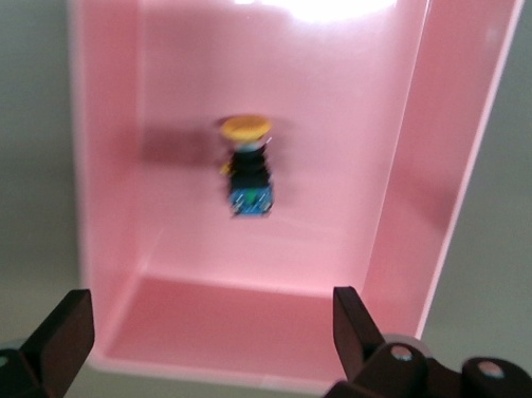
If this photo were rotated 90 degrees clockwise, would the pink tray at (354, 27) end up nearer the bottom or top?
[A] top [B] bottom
[B]
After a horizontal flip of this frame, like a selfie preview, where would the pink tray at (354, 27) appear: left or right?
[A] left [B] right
[A]
